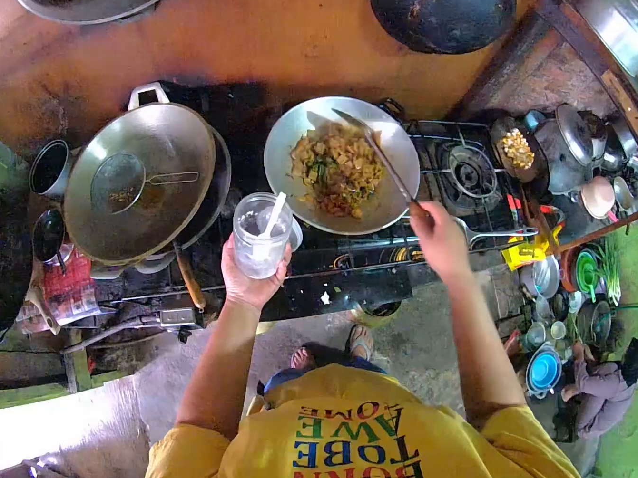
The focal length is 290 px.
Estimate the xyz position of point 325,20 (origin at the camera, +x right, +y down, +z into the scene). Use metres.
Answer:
(0.018, -0.453, 0.485)

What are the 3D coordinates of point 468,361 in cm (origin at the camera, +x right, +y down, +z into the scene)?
(22.2, 18.3, 36.6)

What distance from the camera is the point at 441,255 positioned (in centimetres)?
41.9

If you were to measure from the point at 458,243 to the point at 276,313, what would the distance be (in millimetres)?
528

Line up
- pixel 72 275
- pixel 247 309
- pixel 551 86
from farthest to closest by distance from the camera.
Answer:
pixel 551 86, pixel 72 275, pixel 247 309

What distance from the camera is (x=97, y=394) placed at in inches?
46.66

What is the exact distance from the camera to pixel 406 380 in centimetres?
130.2

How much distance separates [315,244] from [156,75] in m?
0.563

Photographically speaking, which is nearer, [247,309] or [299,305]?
[247,309]

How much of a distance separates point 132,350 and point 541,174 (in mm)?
1910

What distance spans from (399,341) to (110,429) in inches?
70.68

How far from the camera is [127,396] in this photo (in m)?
1.268

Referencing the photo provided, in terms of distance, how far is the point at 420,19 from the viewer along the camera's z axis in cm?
40.3

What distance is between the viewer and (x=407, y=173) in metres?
0.650

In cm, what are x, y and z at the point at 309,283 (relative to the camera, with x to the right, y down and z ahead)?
(-2.4, 11.4, 74.8)

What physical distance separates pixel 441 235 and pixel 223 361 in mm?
381

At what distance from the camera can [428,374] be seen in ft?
4.339

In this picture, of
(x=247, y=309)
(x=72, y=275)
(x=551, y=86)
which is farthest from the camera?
(x=551, y=86)

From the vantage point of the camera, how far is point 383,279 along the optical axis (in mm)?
785

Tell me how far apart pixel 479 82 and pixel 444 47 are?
0.362 metres

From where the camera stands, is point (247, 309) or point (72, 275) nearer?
point (247, 309)

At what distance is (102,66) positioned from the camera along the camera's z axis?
456 mm
